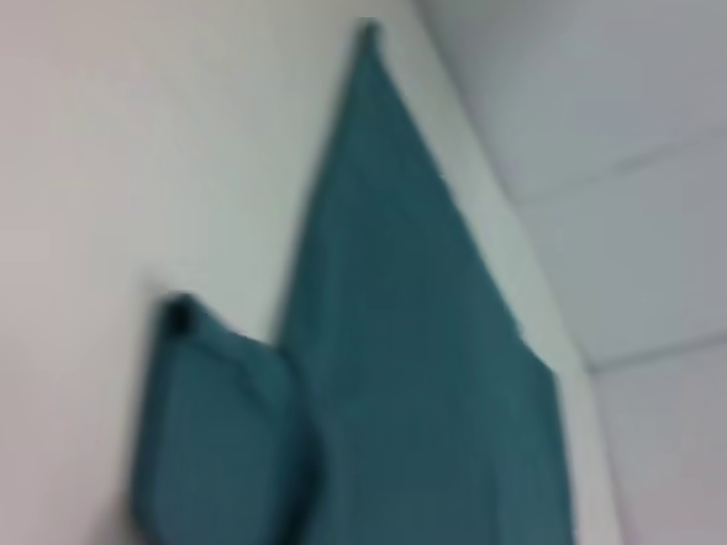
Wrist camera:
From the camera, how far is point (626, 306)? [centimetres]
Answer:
119 cm, roughly.
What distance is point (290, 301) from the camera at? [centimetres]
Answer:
Its depth is about 38 cm.
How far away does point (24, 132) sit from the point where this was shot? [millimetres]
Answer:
Roughly 249 mm.
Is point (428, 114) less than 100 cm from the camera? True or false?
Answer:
True.
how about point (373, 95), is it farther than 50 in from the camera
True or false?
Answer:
False.
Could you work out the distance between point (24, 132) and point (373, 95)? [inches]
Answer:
The distance is about 16 in.
